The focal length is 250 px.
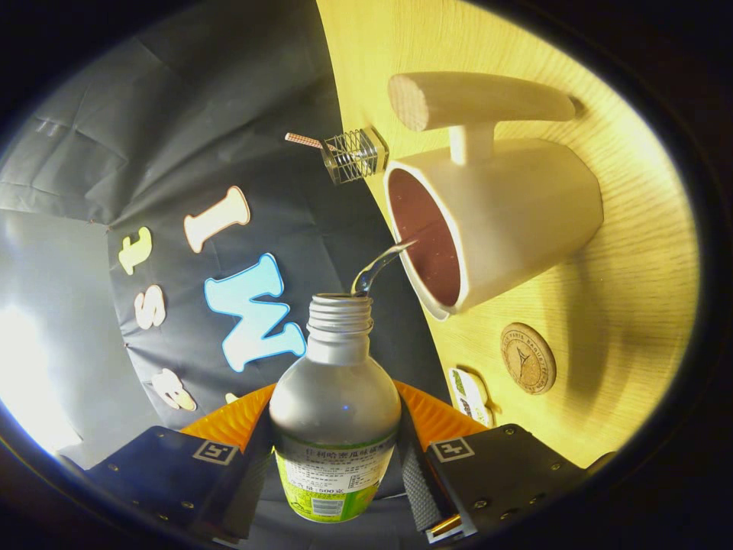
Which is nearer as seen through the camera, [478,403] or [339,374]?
[339,374]

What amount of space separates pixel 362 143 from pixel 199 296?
0.725m

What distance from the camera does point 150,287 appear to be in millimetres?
717

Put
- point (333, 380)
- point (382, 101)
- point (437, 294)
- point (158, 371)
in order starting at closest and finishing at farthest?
point (333, 380), point (437, 294), point (382, 101), point (158, 371)

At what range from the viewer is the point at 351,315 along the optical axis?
0.330ft

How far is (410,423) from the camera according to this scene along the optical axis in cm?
9.1

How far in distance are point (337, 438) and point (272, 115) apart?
3.215 feet

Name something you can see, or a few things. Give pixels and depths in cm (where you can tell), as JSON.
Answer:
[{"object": "small clear box", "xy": [356, 155]}, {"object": "cup", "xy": [495, 221], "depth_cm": 7.9}, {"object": "round cork coaster", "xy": [527, 358], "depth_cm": 19.4}, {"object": "wooden table", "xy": [611, 320]}, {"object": "small white packet", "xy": [472, 396], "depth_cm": 34.2}, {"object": "bottle", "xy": [335, 412], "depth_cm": 8.5}]

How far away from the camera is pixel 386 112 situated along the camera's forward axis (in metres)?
0.298

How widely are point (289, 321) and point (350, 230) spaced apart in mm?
348

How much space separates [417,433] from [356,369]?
0.138ft

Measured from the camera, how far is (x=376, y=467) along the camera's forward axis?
3.50 inches

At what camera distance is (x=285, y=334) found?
2.200ft

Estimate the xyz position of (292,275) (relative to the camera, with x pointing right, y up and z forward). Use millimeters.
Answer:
(-212, 0, 693)

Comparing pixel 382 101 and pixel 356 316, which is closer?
pixel 356 316

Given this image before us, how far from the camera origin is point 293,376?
0.098 meters

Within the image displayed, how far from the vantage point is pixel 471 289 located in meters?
0.088

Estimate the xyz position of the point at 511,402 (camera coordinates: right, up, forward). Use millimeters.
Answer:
(192, -180, 239)
